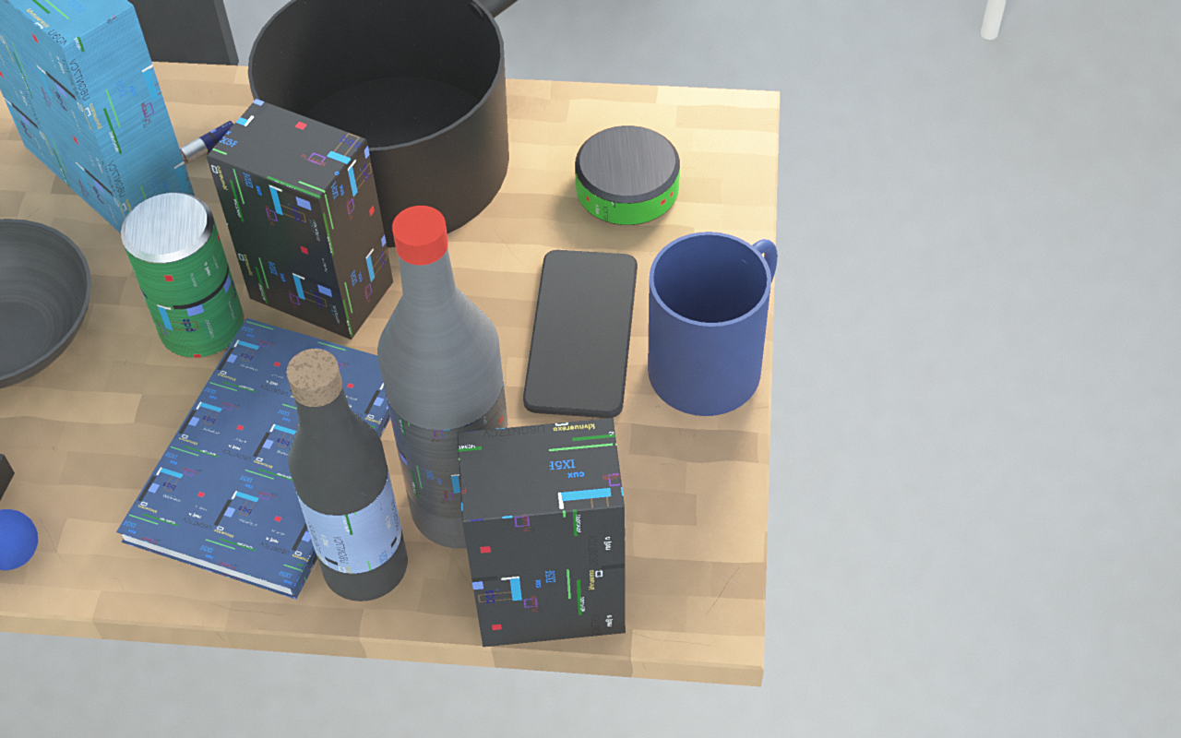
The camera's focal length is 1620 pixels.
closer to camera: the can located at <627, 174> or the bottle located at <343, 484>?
It looks like the bottle is nearer.
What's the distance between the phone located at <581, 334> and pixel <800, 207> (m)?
I get 1.30 metres.
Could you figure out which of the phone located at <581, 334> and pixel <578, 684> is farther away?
Probably pixel <578, 684>.
